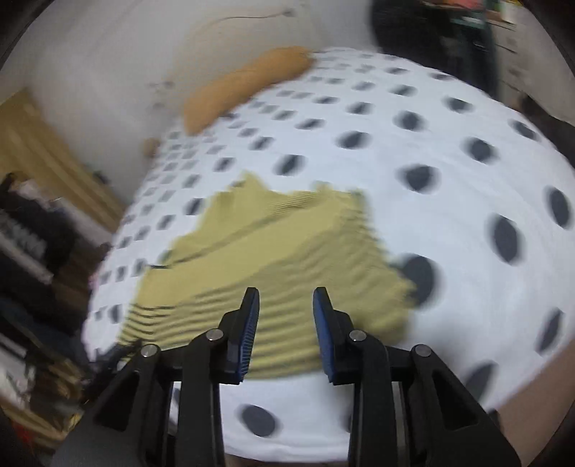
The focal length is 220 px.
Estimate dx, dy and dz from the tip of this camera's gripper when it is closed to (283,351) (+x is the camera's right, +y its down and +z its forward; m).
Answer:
(-0.003, 0.091, 0.093)

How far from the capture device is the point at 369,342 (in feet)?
0.246

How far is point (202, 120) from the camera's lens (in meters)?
1.055

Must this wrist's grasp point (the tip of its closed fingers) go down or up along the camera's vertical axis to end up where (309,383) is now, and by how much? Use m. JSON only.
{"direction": "down", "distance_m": 0.121}

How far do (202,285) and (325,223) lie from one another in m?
0.204

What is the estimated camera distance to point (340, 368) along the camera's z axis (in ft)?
0.229

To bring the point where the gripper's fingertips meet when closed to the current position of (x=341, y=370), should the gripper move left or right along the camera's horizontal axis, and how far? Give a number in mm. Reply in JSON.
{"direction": "right", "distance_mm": 20}

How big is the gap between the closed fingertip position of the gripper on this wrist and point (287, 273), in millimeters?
150

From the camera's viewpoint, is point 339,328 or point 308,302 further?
point 308,302

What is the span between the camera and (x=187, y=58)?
1.227 m

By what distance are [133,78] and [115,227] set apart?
1409 millimetres

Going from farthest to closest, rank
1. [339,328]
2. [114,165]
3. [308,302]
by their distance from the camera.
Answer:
[114,165], [308,302], [339,328]

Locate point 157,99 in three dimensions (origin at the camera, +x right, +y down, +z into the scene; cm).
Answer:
(-114.6, -123.7, 145.5)

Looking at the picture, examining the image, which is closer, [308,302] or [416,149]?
[308,302]

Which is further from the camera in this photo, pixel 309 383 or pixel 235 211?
pixel 235 211

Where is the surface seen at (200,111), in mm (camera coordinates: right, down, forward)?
(-480, -707, 1036)

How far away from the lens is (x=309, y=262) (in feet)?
0.894

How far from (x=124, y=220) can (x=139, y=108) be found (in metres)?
1.403

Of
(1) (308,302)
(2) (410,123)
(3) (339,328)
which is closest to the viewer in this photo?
(3) (339,328)

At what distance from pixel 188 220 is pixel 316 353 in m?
0.439

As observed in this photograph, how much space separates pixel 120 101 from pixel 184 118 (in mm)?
1088

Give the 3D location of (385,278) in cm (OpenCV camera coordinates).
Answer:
(10.4, 4.3, 21.1)

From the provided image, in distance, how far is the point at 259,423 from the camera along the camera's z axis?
198mm

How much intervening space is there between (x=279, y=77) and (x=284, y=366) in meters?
1.182

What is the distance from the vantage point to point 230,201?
17.30 inches

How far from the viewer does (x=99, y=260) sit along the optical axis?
1352 mm

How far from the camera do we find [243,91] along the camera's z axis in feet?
3.155
